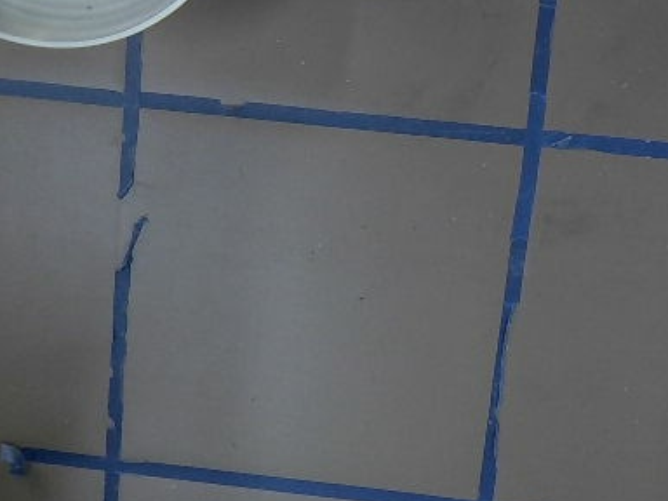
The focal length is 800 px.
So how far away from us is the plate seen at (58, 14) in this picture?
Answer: 42.7 centimeters.
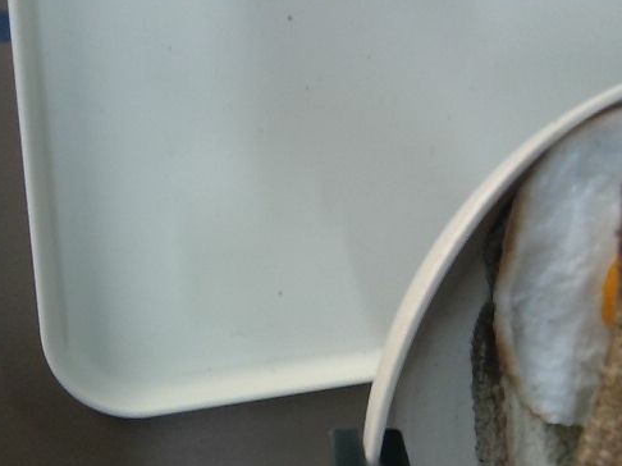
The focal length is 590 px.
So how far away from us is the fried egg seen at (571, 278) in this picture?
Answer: 16.9 centimeters.
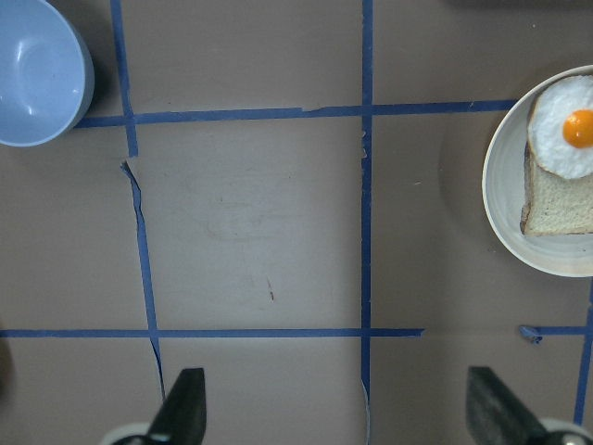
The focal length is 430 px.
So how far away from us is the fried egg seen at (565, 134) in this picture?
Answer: 39.3 centimeters.
